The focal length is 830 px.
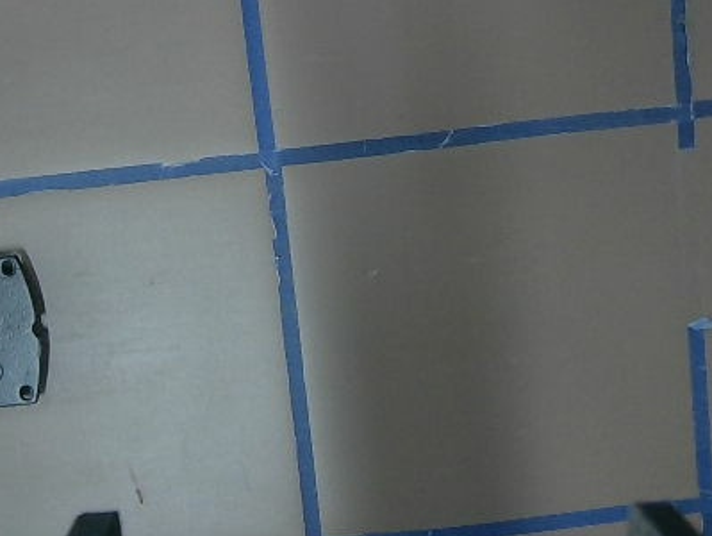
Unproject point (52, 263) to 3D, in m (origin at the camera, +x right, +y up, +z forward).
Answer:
(-0.180, 0.002, 0.481)

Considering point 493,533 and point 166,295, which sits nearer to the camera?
point 166,295

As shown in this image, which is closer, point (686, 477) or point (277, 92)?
point (277, 92)

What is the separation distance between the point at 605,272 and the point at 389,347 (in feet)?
0.443

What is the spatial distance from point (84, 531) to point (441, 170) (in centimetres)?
37.7

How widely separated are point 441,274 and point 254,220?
0.379 feet

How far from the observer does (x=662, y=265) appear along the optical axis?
502mm

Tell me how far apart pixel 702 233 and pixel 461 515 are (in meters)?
0.222

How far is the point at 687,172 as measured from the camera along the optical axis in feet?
1.624

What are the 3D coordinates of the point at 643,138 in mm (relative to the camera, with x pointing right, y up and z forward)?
(167, 76, 490)

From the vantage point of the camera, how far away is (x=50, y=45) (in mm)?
462

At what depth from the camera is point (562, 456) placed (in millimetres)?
517

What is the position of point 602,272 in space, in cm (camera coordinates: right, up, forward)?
(14.5, -0.2, 50.1)

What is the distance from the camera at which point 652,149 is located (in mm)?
491

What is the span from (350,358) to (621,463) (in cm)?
17.8

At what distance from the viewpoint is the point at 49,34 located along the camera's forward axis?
46.1 cm

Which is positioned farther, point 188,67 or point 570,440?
point 570,440

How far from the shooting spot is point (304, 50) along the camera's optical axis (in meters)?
0.471

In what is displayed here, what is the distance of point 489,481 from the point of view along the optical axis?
1.696 feet

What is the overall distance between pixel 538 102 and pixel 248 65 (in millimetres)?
169

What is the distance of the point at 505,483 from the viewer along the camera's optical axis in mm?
518
